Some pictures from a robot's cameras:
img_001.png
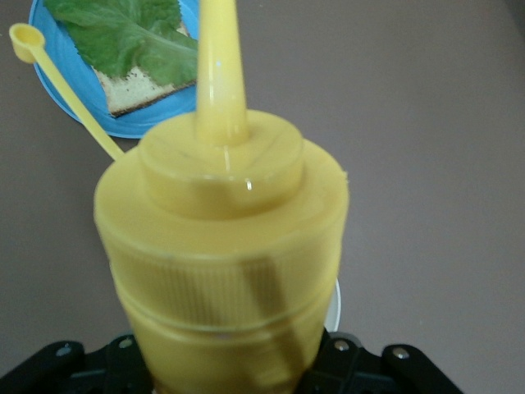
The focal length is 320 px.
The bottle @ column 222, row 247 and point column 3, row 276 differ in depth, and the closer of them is the bottle @ column 222, row 247.
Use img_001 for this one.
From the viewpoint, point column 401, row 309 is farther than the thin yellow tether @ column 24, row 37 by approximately 7cm.
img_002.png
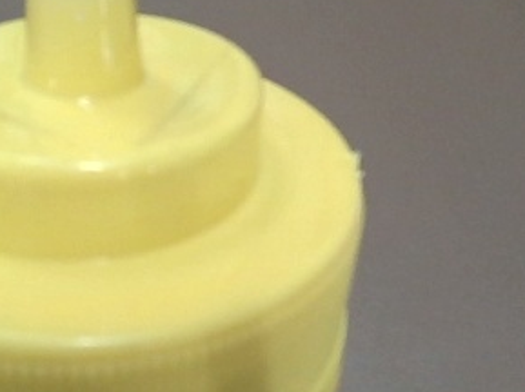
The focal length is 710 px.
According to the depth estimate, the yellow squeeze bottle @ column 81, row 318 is 6cm from the camera.
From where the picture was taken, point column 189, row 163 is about 7cm away.
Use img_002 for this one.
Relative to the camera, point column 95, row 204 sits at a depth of 6cm.
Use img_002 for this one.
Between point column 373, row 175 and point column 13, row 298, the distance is 37cm.
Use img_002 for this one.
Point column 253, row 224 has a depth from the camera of 7cm.
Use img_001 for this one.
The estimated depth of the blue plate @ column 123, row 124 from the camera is 33cm.
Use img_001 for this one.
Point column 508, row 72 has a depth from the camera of 39cm.
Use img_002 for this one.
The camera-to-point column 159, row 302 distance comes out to 6cm.
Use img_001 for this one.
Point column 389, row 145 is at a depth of 37cm.
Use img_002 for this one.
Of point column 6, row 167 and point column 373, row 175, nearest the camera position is point column 6, row 167.
